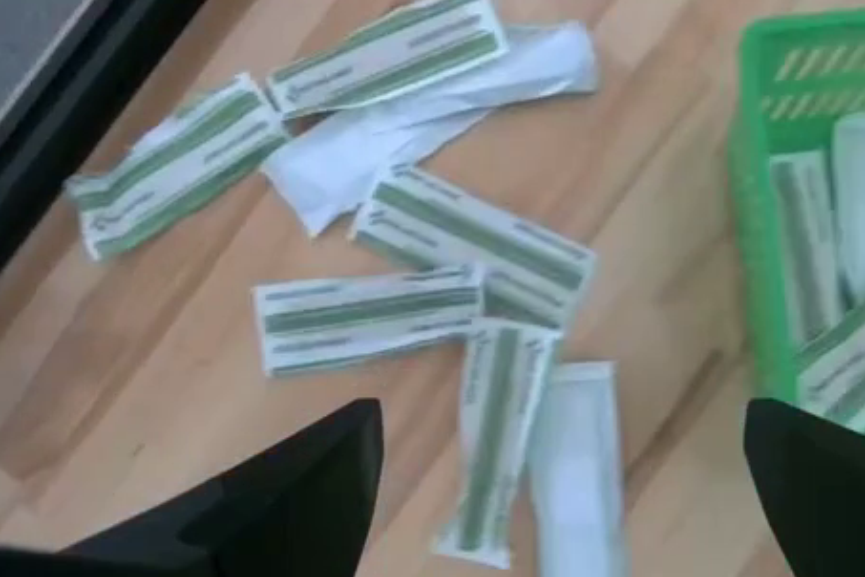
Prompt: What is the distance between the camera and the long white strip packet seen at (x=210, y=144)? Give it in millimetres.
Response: About 230 millimetres.

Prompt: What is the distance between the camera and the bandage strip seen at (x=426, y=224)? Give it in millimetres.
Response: About 229 millimetres.

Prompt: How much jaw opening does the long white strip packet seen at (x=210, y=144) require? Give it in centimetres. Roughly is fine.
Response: The long white strip packet seen at (x=210, y=144): about 3 centimetres.

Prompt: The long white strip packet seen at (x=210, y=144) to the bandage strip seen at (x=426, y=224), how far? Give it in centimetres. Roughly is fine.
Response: That's roughly 9 centimetres.

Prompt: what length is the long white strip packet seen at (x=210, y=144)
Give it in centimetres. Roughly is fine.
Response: 8 centimetres end to end.

